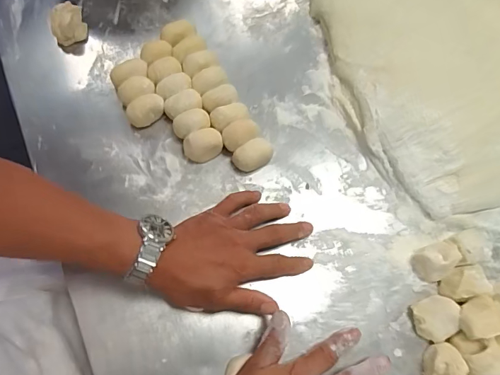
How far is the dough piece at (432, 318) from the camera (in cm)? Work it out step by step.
Opposite edges: (410, 315), (460, 315)
Real span ≈ 5.4 cm
Apparent span = 460 - 410 = 50 px
Focal length ≈ 400 px
Distance from the camera = focal length × real span / apparent span = 400 × 5.4 / 50 = 43.2 cm
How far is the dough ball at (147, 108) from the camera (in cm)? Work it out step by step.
Opposite edges: (125, 111), (164, 111)
Real span ≈ 5.1 cm
Apparent span = 164 - 125 = 39 px
Distance from the camera = focal length × real span / apparent span = 400 × 5.1 / 39 = 52.3 cm
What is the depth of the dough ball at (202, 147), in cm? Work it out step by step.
Opposite edges: (182, 145), (223, 145)
Real span ≈ 5.2 cm
Apparent span = 223 - 182 = 41 px
Distance from the camera = focal length × real span / apparent span = 400 × 5.2 / 41 = 50.7 cm
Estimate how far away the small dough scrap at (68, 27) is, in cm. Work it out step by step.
Opposite edges: (59, 3), (73, 45)
Real span ≈ 6.3 cm
Apparent span = √((73 - 59)² + (45 - 3)²) = 44 px
Distance from the camera = focal length × real span / apparent span = 400 × 6.3 / 44 = 57.3 cm
